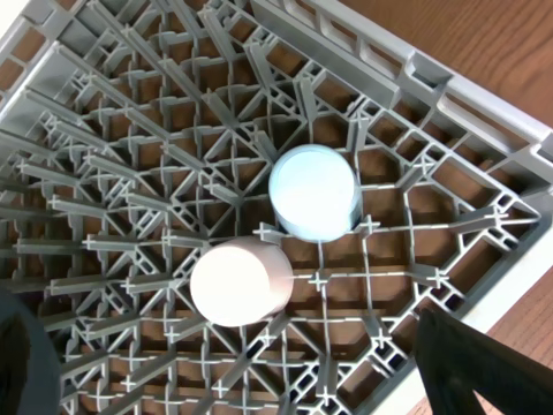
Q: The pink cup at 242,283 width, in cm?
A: It's about 8.2 cm across.
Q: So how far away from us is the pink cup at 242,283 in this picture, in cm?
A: 26.3 cm or so.
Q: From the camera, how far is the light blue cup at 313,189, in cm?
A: The light blue cup at 313,189 sits about 25.2 cm away.
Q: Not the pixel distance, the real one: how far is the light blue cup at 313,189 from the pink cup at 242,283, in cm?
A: Best guess: 8.1 cm.
